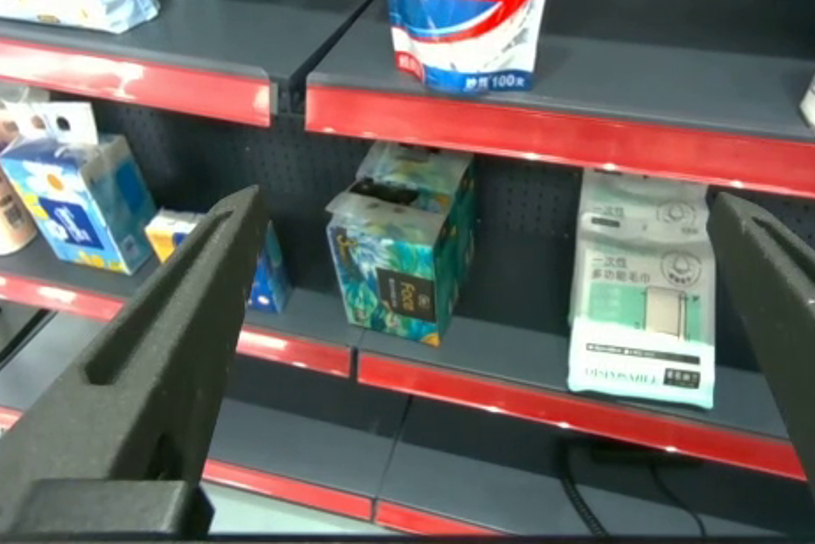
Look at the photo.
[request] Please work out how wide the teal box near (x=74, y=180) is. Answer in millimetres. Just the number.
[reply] 144
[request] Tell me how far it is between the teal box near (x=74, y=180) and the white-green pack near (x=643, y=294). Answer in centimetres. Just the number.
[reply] 70.2
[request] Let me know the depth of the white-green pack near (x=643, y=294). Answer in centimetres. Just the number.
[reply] 69.9
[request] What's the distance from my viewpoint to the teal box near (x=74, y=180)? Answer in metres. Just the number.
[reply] 0.698
